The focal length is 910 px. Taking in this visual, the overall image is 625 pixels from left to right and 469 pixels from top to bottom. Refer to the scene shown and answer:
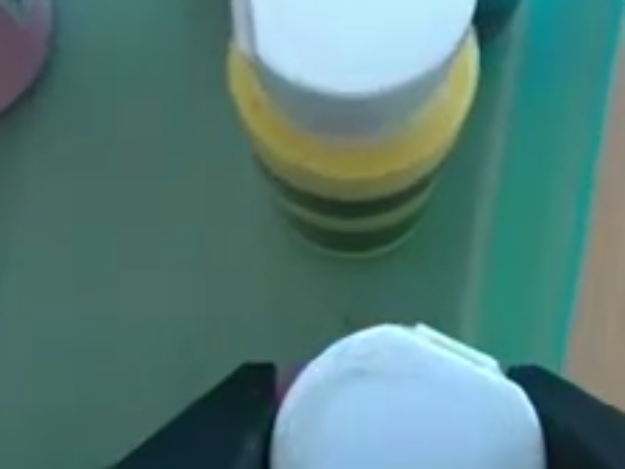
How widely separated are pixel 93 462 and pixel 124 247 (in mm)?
46

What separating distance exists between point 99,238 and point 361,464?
4.81 inches

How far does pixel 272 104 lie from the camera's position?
0.354ft

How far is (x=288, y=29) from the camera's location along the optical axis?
0.096 metres

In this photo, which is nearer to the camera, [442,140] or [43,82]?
[442,140]

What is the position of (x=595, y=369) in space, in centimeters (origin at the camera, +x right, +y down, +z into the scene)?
(5.9, 2.8, 18.7)

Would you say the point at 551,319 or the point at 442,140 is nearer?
the point at 442,140

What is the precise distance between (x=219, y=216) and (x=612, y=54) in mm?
93

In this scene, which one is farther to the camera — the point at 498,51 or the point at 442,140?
the point at 498,51

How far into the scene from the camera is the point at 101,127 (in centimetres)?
19.9

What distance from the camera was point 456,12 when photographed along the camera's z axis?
9.6 cm

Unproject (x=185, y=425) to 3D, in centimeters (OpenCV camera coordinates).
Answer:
(-1.2, 1.8, 8.5)

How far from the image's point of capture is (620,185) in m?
0.193

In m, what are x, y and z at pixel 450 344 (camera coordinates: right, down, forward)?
(0.014, 0.011, 0.093)

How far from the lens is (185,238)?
0.195 meters

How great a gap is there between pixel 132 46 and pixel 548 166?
9.5cm

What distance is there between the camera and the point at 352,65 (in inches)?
3.76

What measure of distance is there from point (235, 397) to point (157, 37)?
0.128 metres

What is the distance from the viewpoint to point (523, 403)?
3.50 inches

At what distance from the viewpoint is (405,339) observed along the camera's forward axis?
9.0cm

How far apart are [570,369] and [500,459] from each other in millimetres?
108
